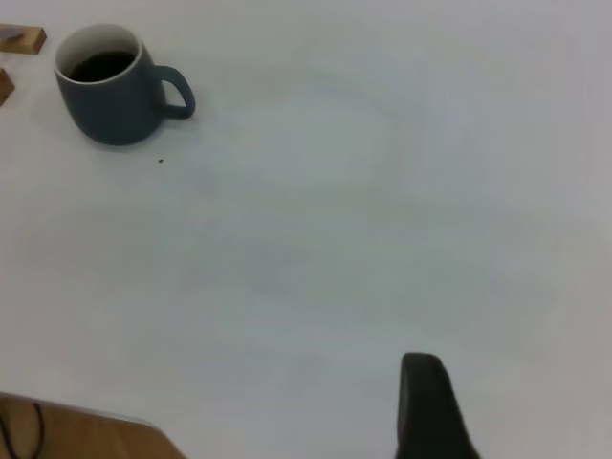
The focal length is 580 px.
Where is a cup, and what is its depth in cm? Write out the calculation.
Position in the image: (114, 90)
Edges: (93, 26), (148, 137)
Size in pixels = sqrt((148 - 93)^2 + (137 - 26)^2) = 124 px
Real size: about 11.9 cm
Distance = focal length * real size / size in pixels = 580 * 11.9 / 124 = 55.7 cm
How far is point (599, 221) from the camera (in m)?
0.55
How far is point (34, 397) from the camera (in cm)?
47.0
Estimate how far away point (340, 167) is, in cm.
58.3
